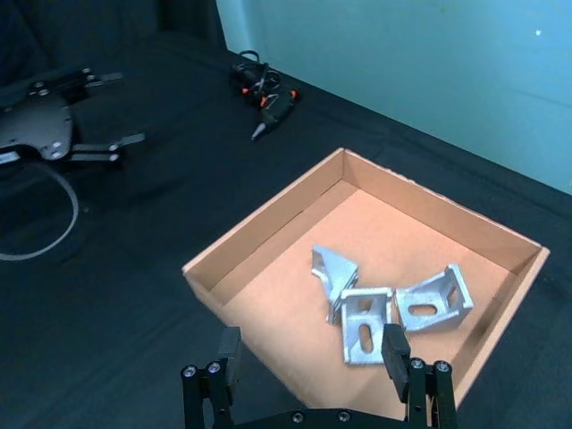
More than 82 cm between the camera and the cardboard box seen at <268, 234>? No.
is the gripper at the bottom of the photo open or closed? it's open
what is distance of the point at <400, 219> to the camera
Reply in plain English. Close to 34.2 cm.
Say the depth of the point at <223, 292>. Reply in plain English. Maybe 30.0 cm.
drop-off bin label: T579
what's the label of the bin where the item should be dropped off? it should go in the bin labelled T579.
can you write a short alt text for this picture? an open gripper faces a shallow cardboard box holding silver metal brackets on a dark cloth.
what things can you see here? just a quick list cardboard box, metal brackets, gripper fingers, black tool with a cord, another robot gripper, dark cloth
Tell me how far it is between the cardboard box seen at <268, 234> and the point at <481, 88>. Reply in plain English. Somewhere around 51.3 cm.
